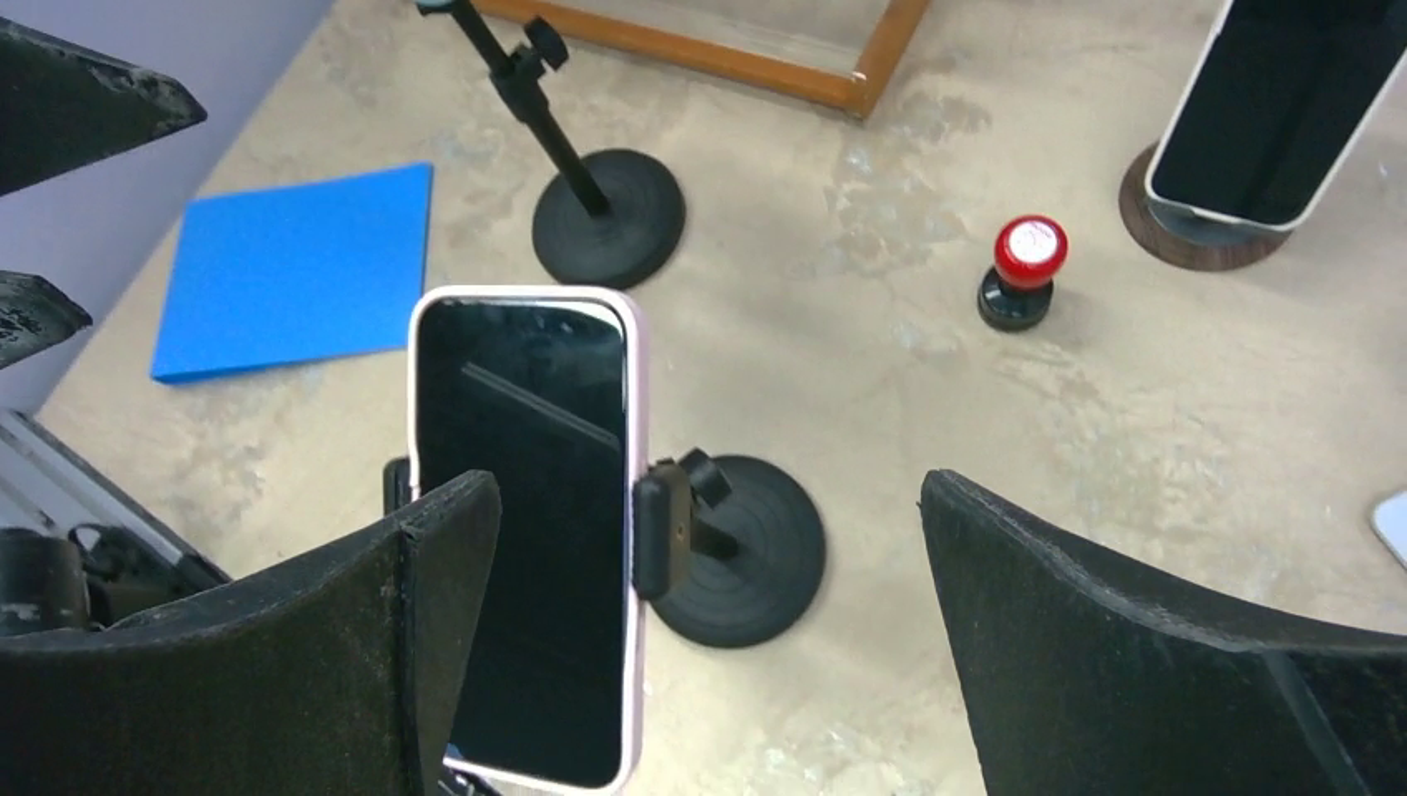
Two claims: the red-topped knob is to the left of the phone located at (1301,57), or the red-topped knob is to the right of the phone, from the camera's view. Which direction appears in the true claim: right or left?
Left.
After rotating the photo 90 degrees clockwise, is the red-topped knob lower or higher than the phone?
Higher.
